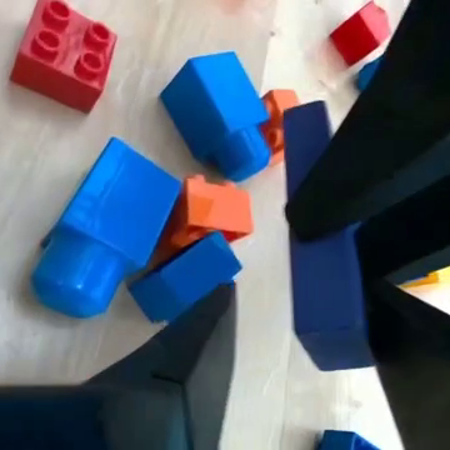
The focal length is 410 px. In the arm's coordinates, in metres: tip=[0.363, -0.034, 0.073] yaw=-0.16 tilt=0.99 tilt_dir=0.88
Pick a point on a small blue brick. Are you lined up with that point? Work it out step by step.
Small blue brick: pixel (205, 268)
Going straight down, the gripper lands at: (295, 296)
Error right in the image ≈ 0.000 m
Error up in the image ≈ 0.021 m
Image right, in the arm's axes = (cos(yaw), sin(yaw)) = (cos(-0.16), sin(-0.16)) = (0.987, -0.159)
Image up, in the arm's axes = (-sin(yaw), cos(yaw)) = (0.159, 0.987)
Move = error right × image right + error up × image up = 0.000 × (0.987, -0.159) + 0.021 × (0.159, 0.987) = (0.003, 0.021) m
Target = tip + move = (0.363, -0.034) + (0.003, 0.021) = (0.366, -0.013) m
Length of the move = √(0.003² + 0.021²) = 0.021 m
Lined up (within 0.02 m)? 0.021 ≥ 0.02, so no
